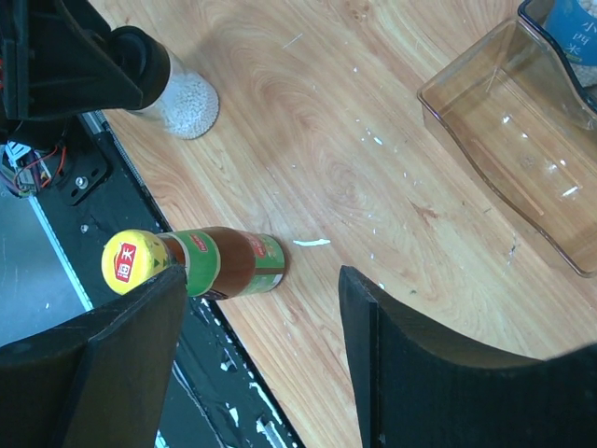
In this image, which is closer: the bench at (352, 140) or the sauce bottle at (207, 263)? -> sauce bottle
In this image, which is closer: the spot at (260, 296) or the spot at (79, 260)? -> spot at (260, 296)
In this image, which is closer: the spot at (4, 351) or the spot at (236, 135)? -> spot at (4, 351)
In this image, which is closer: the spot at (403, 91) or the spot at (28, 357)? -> spot at (28, 357)
